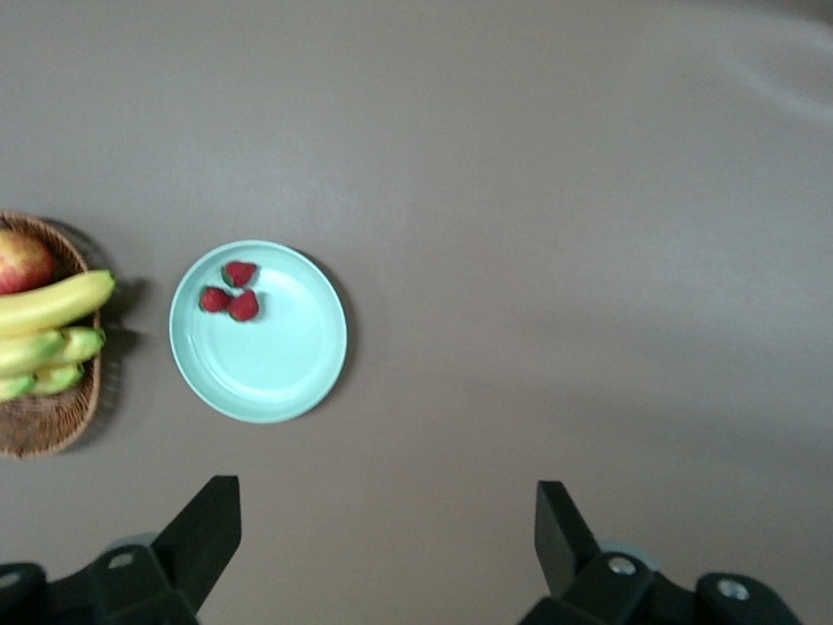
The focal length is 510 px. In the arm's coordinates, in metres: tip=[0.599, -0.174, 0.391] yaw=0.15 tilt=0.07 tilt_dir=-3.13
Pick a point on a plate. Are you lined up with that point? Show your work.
Plate: pixel (264, 370)
Spot straight below the gripper: (437, 346)
Offset right in the image ≈ -0.195 m
Offset up in the image ≈ -0.025 m
Image right, in the arm's axes = (cos(yaw), sin(yaw)) = (cos(0.15), sin(0.15)) = (0.989, 0.149)
Image up, in the arm's axes = (-sin(yaw), cos(yaw)) = (-0.149, 0.989)
Move = offset right × image right + offset up × image up = -0.195 × (0.989, 0.149) + (-0.025) × (-0.149, 0.989) = (-0.189, -0.054) m
New position = tip + move = (0.599, -0.174) + (-0.189, -0.054) = (0.410, -0.228) m
Distance to move = √((-0.189)² + (-0.054)²) = 0.197 m
Lined up (within 0.02 m)? 0.197 ≥ 0.02, so no
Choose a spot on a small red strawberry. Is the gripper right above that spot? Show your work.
Small red strawberry: pixel (215, 298)
Spot straight below the gripper: (437, 346)
Offset right in the image ≈ -0.236 m
Offset up in the image ≈ 0.057 m
Image right, in the arm's axes = (cos(yaw), sin(yaw)) = (cos(0.15), sin(0.15)) = (0.989, 0.149)
Image up, in the arm's axes = (-sin(yaw), cos(yaw)) = (-0.149, 0.989)
Move = offset right × image right + offset up × image up = -0.236 × (0.989, 0.149) + 0.057 × (-0.149, 0.989) = (-0.242, 0.021) m
New position = tip + move = (0.599, -0.174) + (-0.242, 0.021) = (0.357, -0.153) m
Distance to move = √((-0.242)² + 0.021²) = 0.243 m
Lined up (within 0.02 m)? 0.243 ≥ 0.02, so no
